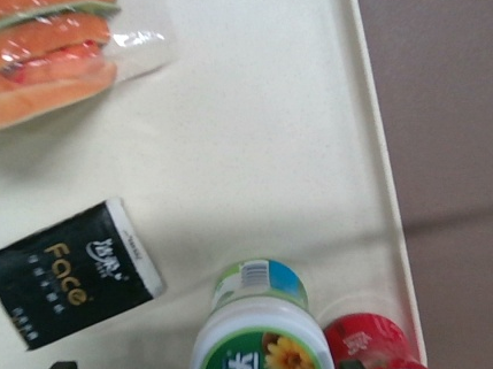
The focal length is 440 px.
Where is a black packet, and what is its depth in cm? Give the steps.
Location: (83, 270)
Opposite edges: (4, 306), (141, 244)
Apparent span = √((141 - 4)² + (306 - 244)²) = 150 px
Actual span ≈ 7.5 cm
Distance from the camera = focal length × actual span / apparent span = 440 × 7.5 / 150 = 22.0 cm
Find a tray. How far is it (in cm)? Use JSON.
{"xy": [244, 150], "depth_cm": 23.2}
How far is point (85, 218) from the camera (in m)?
0.213
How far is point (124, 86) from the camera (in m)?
0.228
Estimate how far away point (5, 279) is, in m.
0.218
